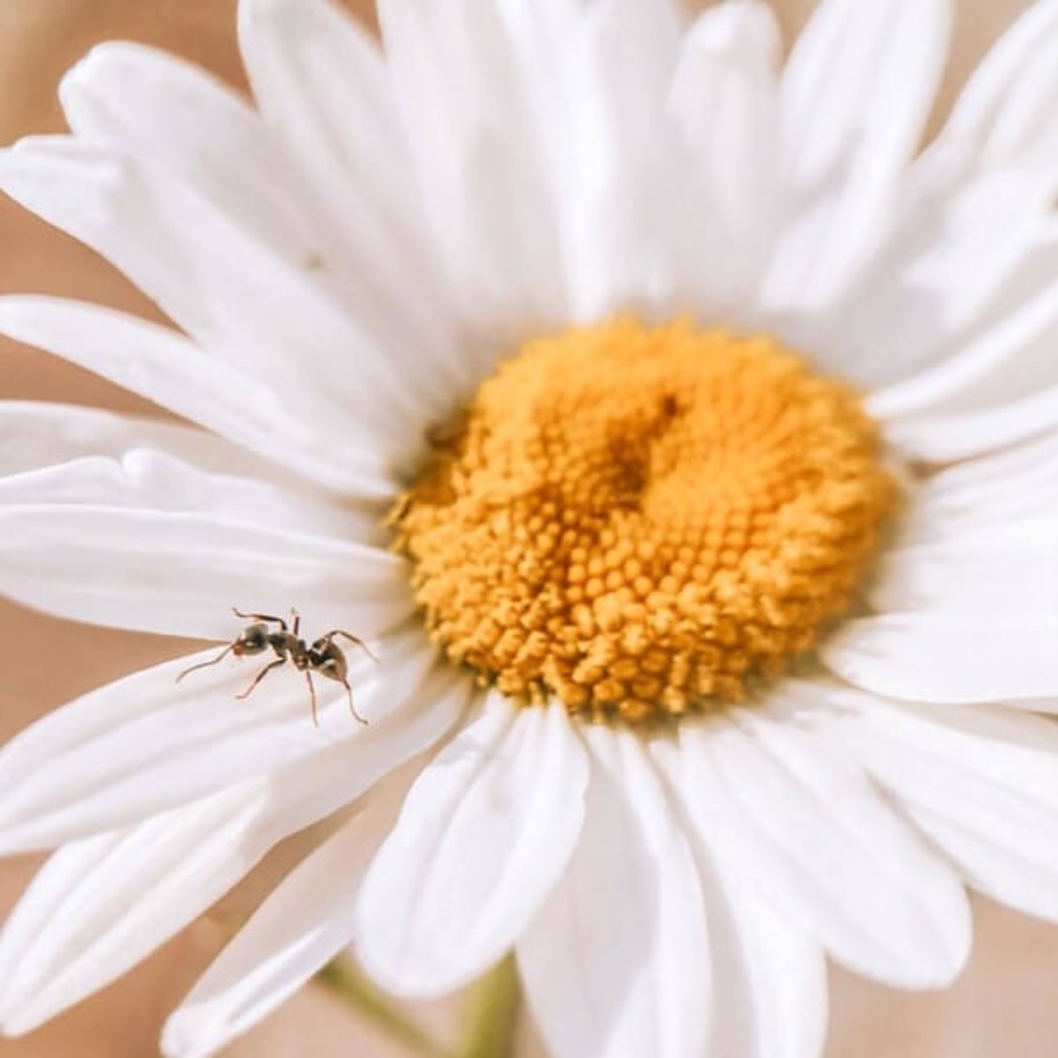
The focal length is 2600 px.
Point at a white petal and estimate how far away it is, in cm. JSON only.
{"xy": [263, 170], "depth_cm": 8.1}
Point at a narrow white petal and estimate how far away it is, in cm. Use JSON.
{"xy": [824, 850], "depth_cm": 7.3}
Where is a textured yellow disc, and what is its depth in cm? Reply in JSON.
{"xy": [642, 519], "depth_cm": 8.1}
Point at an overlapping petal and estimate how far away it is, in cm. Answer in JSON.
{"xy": [475, 850], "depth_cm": 7.2}
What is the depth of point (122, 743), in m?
0.071
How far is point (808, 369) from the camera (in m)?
0.086
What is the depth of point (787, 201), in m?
0.085
